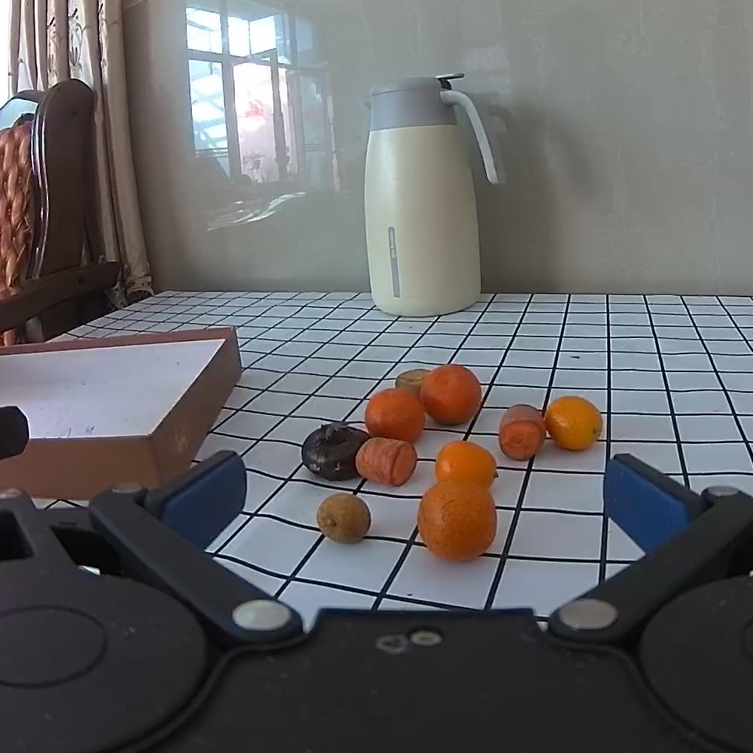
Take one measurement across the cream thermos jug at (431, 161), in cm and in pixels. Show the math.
Real size ~ 26.9 cm
Edges: (431, 78), (431, 315)
Apparent size = 315 - 78 = 237 px
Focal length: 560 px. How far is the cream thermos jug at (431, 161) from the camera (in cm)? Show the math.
Distance = focal length * real size / apparent size = 560 * 26.9 / 237 = 63.6 cm
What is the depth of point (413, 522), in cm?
28.0
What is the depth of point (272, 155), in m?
0.782
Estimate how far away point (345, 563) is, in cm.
25.0
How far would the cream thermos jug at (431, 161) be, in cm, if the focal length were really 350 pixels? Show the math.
Distance = focal length * real size / apparent size = 350 * 26.9 / 237 = 39.7 cm
